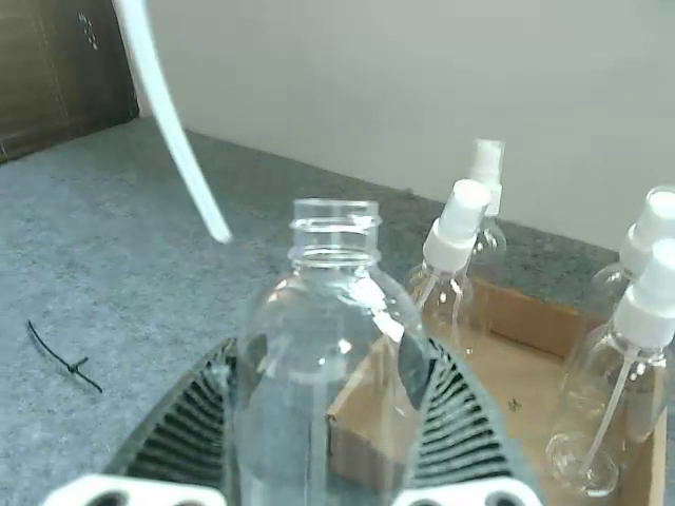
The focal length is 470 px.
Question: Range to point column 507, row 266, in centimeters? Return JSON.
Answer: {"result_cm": 41.6}

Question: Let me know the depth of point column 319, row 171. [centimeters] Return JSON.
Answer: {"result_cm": 57.4}

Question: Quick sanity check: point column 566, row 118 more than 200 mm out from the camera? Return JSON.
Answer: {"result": true}

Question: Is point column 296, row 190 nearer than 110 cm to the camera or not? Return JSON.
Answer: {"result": true}

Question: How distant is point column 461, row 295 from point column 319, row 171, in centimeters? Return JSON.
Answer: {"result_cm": 35.9}

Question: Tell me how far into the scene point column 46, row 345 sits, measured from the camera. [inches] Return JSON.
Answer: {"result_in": 13.4}

